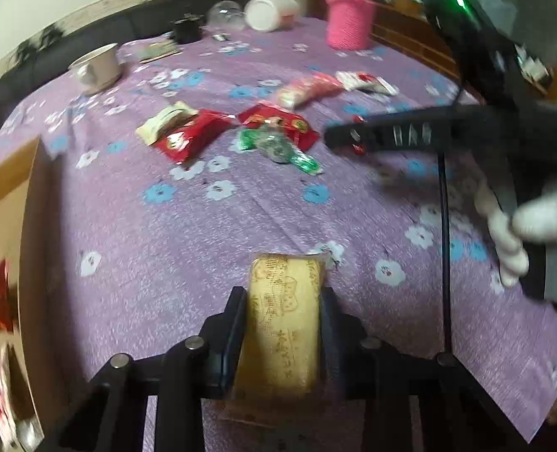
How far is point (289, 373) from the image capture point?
3.67 inches

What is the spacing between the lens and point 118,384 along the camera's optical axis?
0.172ft

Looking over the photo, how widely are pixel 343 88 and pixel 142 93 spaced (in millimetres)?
243

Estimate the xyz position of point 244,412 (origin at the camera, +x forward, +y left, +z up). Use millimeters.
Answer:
(92, 16, -83)

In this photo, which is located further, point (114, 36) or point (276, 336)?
point (114, 36)

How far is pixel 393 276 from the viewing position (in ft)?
0.44

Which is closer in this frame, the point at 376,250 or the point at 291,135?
the point at 376,250

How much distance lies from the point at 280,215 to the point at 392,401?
12.4 centimetres

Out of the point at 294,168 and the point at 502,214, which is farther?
the point at 294,168

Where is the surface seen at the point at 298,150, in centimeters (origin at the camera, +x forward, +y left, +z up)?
(18.4, -1.5, 5.6)

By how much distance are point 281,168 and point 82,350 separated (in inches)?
7.04

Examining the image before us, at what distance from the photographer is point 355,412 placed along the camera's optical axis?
0.304 feet

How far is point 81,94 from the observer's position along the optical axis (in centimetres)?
29.1

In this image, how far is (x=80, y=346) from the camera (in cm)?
10.1

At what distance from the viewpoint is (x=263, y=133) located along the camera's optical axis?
0.600 feet

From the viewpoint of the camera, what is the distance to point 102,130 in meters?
0.22

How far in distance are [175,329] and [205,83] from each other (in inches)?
10.50
